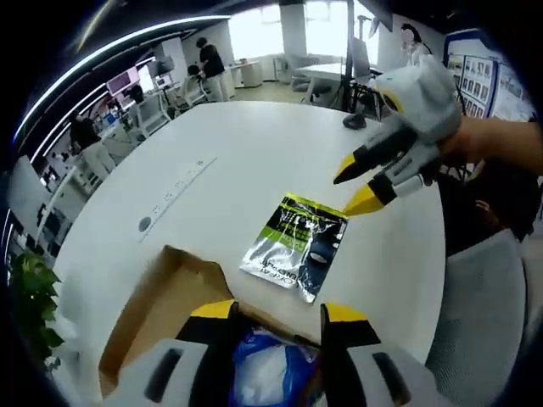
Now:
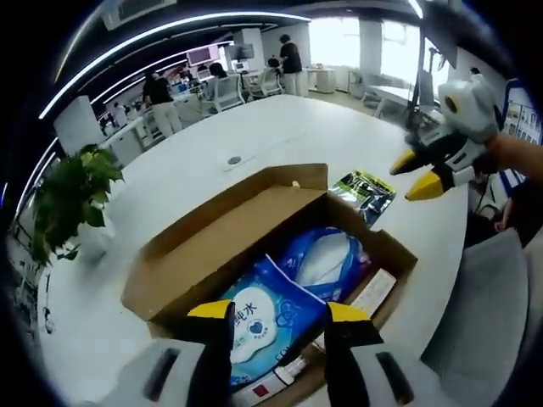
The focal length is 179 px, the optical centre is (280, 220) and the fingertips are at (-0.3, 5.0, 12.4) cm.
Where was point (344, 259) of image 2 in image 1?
[284, 372]
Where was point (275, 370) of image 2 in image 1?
out of view
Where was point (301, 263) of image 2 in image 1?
[235, 386]
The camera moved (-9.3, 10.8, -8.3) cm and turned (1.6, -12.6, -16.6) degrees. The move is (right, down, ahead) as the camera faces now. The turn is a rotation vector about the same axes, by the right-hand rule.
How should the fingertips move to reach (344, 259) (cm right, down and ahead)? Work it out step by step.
Same point in image 1: (284, 372)
Lens distortion: too large to triangulate
Depth ≈ 21.2 cm
Right of the camera ≈ 8.0 cm
Down from the camera ≈ 4.9 cm
Offset = (right, down, depth) − fingertips = (8.0, 4.9, 21.2) − (-0.3, 5.0, 12.4) = (8.3, -0.1, 8.8) cm
Between the fingers? no
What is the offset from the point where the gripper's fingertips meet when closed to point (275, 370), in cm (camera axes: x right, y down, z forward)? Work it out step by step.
Same point in image 1: out of view, so can't triangulate
Depth ≈ 15.4 cm
Right of the camera ≈ -0.6 cm
Down from the camera ≈ 17.3 cm
Offset = (right, down, depth) − fingertips = (-0.6, 17.3, 15.4) − (-0.3, 5.0, 12.4) = (-0.3, 12.3, 3.0) cm
Between the fingers? no
